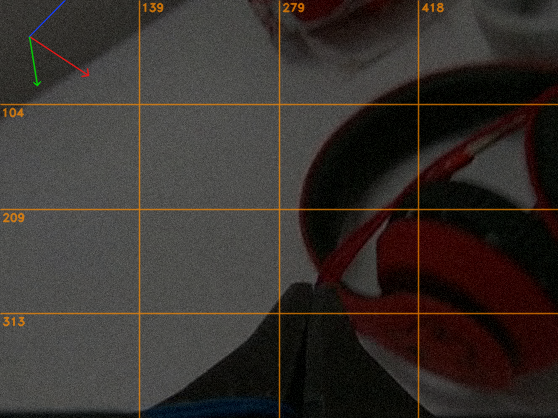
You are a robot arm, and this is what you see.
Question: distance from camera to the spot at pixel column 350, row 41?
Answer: About 0.475 m

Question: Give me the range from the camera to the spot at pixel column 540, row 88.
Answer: About 0.329 m

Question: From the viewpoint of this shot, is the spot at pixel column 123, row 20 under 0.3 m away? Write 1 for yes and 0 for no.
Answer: 0

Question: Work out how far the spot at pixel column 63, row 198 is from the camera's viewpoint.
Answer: About 0.498 m

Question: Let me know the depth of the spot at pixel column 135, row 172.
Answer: About 0.482 m

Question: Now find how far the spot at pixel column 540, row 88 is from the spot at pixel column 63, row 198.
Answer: About 0.341 m

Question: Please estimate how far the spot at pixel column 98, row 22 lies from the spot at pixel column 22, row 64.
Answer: About 0.080 m

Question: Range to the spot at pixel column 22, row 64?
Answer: About 0.641 m

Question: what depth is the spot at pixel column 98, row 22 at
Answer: About 0.645 m

